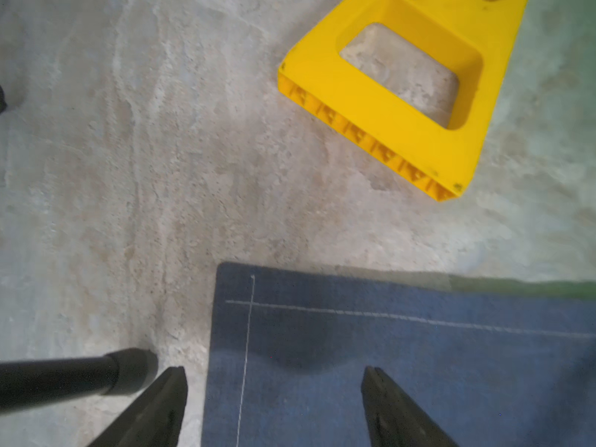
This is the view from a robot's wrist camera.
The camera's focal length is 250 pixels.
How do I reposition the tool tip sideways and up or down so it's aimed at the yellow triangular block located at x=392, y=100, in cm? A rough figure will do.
The gripper is lined up with the yellow triangular block located at x=392, y=100 once it moves 5 centimetres to the right and 9 centimetres up.
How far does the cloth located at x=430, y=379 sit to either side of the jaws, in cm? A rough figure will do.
Taken left-right from the claw, the cloth located at x=430, y=379 is located 7 centimetres to the right.
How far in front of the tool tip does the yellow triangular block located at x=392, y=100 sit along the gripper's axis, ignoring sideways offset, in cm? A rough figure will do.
The remaining forward travel before the fingers are even with the yellow triangular block located at x=392, y=100 is 6 centimetres.
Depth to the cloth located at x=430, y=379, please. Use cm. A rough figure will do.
Seen from the camera, the cloth located at x=430, y=379 lies at a depth of 12 centimetres.
